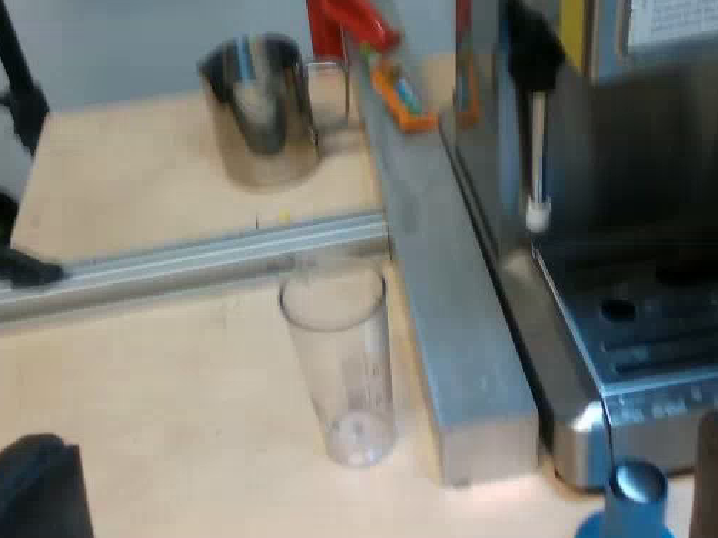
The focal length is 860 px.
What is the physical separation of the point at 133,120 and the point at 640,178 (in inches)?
18.45

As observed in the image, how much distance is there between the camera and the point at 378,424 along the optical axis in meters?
0.456

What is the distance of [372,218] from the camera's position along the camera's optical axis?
0.595 meters

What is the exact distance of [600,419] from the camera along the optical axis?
41.4 cm

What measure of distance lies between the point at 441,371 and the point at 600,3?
0.213 m

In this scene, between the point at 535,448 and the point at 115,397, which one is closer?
the point at 535,448

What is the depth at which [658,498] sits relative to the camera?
0.358 m

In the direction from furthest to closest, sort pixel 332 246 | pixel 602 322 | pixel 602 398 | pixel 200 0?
pixel 200 0, pixel 332 246, pixel 602 322, pixel 602 398

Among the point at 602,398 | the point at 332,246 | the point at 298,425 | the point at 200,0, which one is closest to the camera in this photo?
the point at 602,398

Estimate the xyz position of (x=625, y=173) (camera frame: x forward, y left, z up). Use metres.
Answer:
(0.483, -0.148, 0.053)

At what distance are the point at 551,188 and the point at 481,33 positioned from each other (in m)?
0.091

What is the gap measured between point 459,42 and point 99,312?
11.69 inches

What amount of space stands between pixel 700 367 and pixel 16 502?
389 millimetres

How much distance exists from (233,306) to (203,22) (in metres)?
0.826

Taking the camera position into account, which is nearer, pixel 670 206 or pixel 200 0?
pixel 670 206

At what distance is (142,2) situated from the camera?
4.174 feet

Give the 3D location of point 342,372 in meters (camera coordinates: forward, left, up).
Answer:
(0.416, 0.008, -0.050)

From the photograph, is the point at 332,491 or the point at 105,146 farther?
the point at 105,146

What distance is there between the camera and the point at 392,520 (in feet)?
1.468

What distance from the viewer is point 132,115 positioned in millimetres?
788

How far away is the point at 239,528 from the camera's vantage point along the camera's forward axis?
0.455m

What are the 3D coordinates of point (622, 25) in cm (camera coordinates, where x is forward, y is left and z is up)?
(30.1, -9.1, 8.4)

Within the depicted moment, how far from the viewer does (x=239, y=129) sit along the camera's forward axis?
2.131ft
